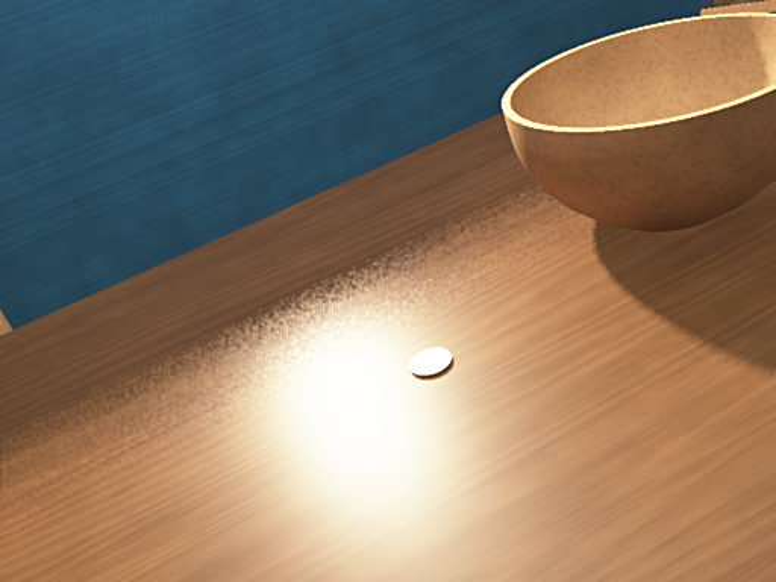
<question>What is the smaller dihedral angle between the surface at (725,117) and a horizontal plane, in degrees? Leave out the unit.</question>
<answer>90</answer>
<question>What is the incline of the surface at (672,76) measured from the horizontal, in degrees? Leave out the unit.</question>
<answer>74</answer>
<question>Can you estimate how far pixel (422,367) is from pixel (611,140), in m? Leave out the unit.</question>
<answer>0.144</answer>
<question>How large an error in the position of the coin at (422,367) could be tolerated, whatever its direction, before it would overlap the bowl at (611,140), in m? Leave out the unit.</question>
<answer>0.106</answer>
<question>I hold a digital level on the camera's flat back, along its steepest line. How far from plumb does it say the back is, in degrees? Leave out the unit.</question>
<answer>28</answer>
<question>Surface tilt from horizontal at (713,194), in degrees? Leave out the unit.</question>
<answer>59</answer>
